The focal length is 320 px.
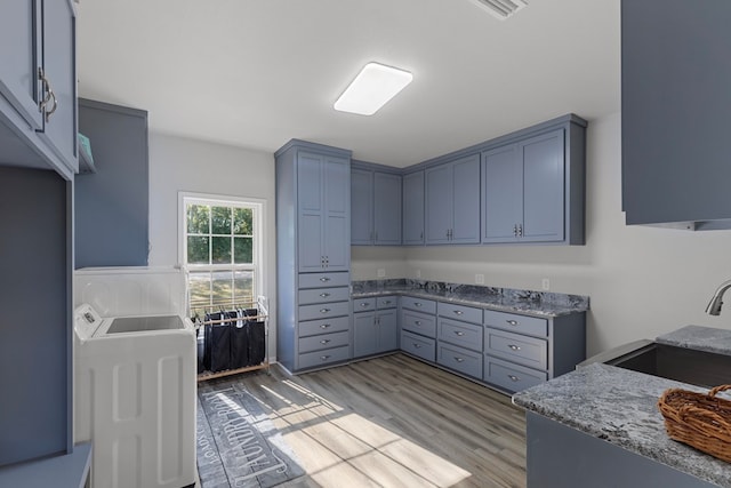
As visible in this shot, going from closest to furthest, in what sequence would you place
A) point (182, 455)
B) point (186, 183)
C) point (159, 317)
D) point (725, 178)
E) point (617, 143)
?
point (725, 178) < point (182, 455) < point (159, 317) < point (617, 143) < point (186, 183)

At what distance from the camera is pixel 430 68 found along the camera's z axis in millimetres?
2059

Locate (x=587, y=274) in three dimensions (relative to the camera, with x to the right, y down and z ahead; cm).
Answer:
(204, 28, 297)

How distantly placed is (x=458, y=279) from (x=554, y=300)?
118cm

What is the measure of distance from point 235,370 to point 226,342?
1.06 feet

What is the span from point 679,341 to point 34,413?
2.93 m

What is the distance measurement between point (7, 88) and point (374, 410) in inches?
112

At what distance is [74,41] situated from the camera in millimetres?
1144

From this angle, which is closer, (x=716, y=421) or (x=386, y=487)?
(x=716, y=421)

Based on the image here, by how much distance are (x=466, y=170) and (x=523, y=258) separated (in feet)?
3.82

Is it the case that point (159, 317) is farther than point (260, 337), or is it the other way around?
point (260, 337)

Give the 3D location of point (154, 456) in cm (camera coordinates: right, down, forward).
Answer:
(-112, 113, 172)

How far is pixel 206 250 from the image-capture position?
3592 millimetres

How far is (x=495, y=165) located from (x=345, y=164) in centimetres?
168

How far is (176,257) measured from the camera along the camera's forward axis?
3.34m

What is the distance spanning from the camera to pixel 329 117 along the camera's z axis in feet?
9.43

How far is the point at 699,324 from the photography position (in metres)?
2.39

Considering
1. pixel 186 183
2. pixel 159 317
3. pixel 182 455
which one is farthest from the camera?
pixel 186 183

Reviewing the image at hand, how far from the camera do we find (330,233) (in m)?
3.78

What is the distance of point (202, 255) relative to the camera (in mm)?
3570

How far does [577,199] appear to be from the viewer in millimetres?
2904

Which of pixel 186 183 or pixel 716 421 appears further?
pixel 186 183

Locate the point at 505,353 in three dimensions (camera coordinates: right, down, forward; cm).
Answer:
(131, 103, 304)
